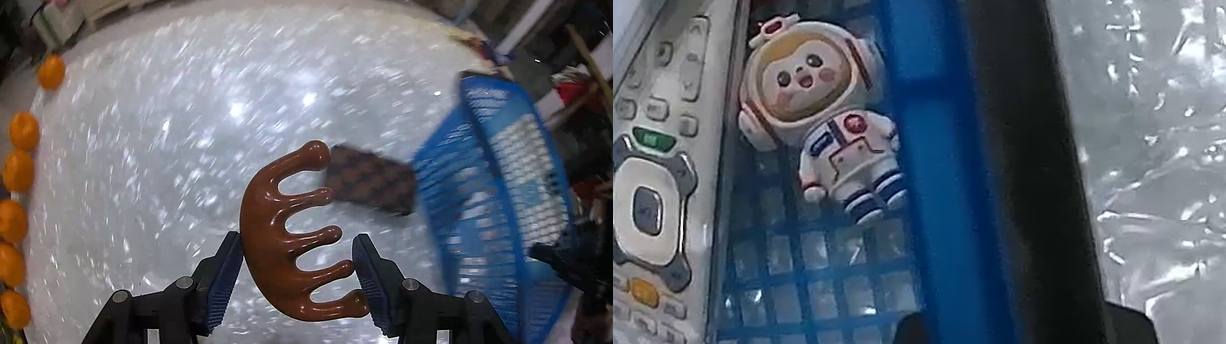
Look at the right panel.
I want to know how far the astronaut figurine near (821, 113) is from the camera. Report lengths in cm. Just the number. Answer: 17.4
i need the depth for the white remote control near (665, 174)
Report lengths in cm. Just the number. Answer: 17.6
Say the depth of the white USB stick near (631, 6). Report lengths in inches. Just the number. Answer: 6.7
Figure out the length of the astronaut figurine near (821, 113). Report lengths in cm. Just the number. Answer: 5.1
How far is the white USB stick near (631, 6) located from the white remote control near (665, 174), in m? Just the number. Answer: 0.048
